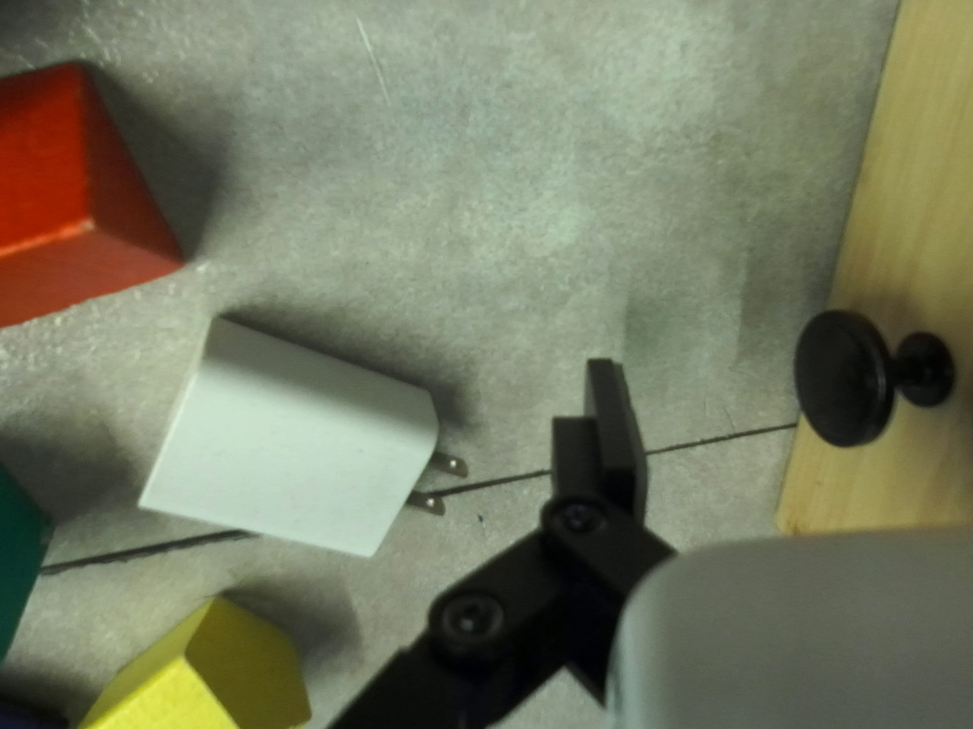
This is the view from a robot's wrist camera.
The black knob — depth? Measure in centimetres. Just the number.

16.5

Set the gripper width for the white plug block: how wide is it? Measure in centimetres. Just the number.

5.2

